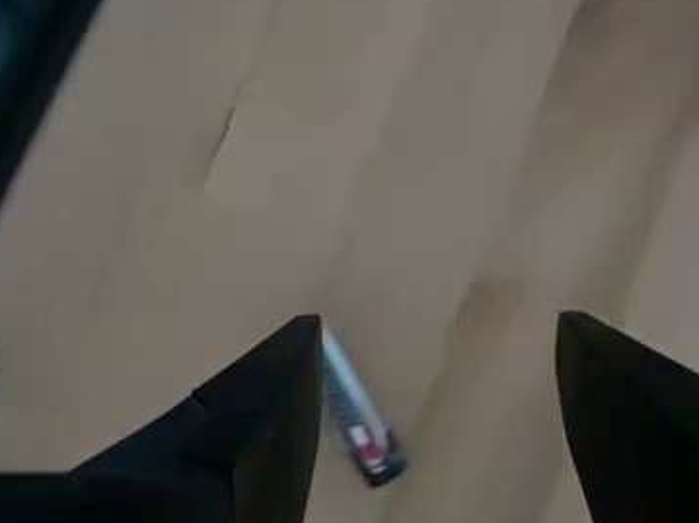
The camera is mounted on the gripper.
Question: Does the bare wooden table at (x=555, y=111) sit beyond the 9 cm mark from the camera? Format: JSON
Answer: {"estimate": true}

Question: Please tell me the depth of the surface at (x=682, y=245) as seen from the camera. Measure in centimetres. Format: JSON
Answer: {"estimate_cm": 20.7}

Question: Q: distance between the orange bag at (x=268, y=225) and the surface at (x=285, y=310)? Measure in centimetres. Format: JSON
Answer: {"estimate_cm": null}

